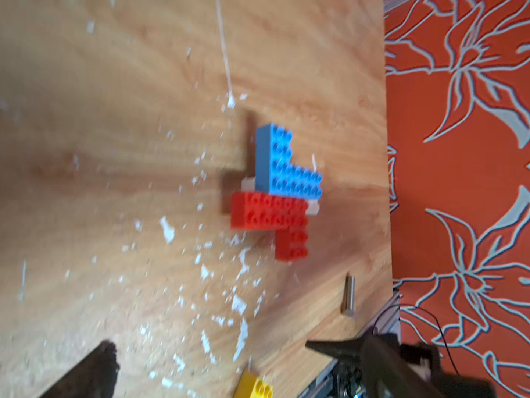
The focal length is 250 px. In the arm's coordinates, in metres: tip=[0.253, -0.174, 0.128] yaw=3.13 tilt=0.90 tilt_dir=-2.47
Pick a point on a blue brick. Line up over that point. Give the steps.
Blue brick: at (282, 178)
Spot straight below the gripper: (121, 295)
Error right in the picture ≈ 0.135 m
Error up in the picture ≈ 0.090 m
Picture right, in the arm's axes = (cos(yaw), sin(yaw)) = (cos(3.13), sin(3.13)) = (-1.000, 0.012)
Picture up, in the arm's axes = (-sin(yaw), cos(yaw)) = (-0.012, -1.000)
Move = error right × picture right + error up × picture up = 0.135 × (-1.000, 0.012) + 0.090 × (-0.012, -1.000) = (-0.136, -0.088) m
Target = tip + move = (0.253, -0.174) + (-0.136, -0.088) = (0.117, -0.262) m
Length of the move = √((-0.136)² + (-0.088)²) = 0.162 m
Already lined up (within 0.02 m)? 0.162 ≥ 0.02, so no
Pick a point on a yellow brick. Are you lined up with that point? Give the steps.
Yellow brick: at (252, 396)
Spot straight below the gripper: (121, 295)
Error right in the picture ≈ 0.117 m
Error up in the picture ≈ -0.108 m
Picture right, in the arm's axes = (cos(yaw), sin(yaw)) = (cos(3.13), sin(3.13)) = (-1.000, 0.012)
Picture up, in the arm's axes = (-sin(yaw), cos(yaw)) = (-0.012, -1.000)
Move = error right × picture right + error up × picture up = 0.117 × (-1.000, 0.012) + (-0.108) × (-0.012, -1.000) = (-0.116, 0.109) m
Target = tip + move = (0.253, -0.174) + (-0.116, 0.109) = (0.137, -0.065) m
Length of the move = √((-0.116)² + 0.109²) = 0.159 m
Lined up (within 0.02 m)? 0.159 ≥ 0.02, so no
